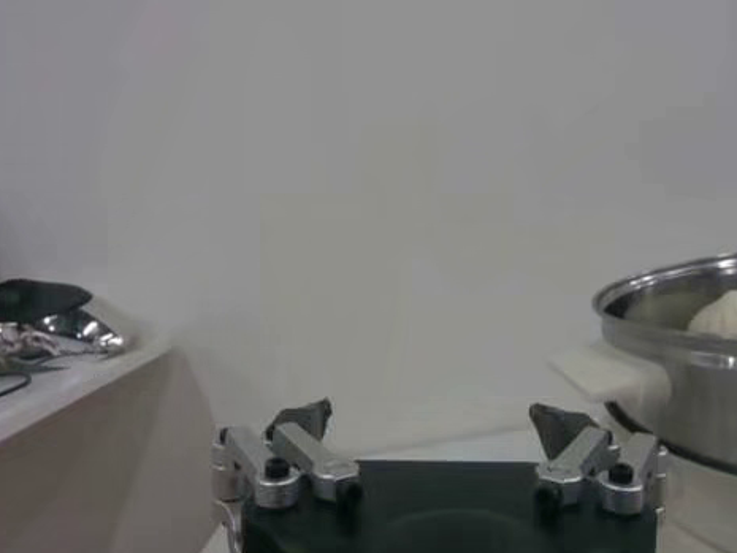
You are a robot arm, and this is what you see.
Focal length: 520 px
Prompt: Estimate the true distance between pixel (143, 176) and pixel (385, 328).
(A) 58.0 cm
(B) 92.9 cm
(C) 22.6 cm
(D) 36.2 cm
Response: D

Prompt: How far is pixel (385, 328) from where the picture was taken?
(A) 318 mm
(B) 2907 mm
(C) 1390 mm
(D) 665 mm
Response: D

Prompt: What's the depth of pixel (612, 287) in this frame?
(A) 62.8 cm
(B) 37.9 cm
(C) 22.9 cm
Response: B

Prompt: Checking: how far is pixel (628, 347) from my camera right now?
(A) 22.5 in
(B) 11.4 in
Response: B

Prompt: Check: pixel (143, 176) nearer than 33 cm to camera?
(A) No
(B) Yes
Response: A

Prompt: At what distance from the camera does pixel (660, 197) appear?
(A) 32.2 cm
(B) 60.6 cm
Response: B

